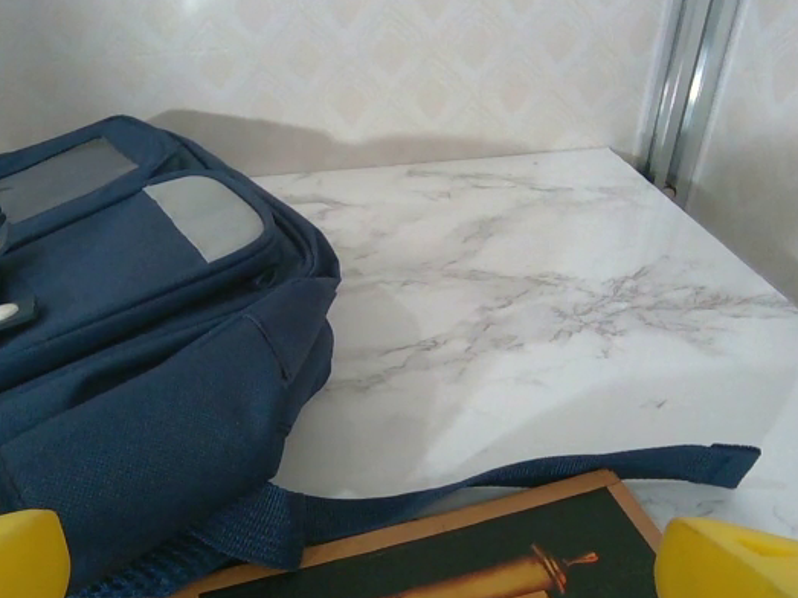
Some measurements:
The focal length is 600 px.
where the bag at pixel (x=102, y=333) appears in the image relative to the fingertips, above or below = above
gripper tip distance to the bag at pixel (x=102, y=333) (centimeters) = 14.3
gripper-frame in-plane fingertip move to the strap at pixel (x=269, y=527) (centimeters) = 2.8 left, 6.3 down
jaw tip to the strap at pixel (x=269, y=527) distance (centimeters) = 9.7
